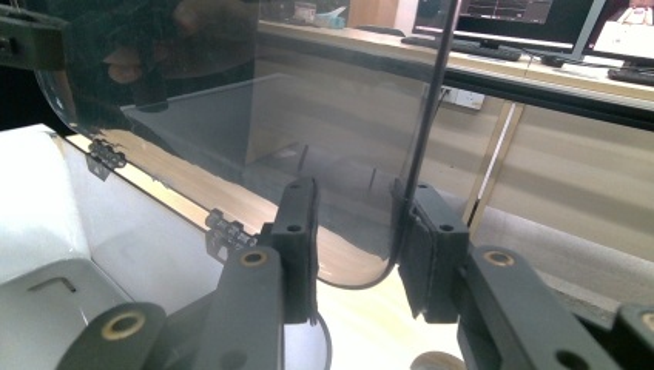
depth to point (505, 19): 128.9 cm
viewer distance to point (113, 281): 22.7 cm
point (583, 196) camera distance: 107.0 cm
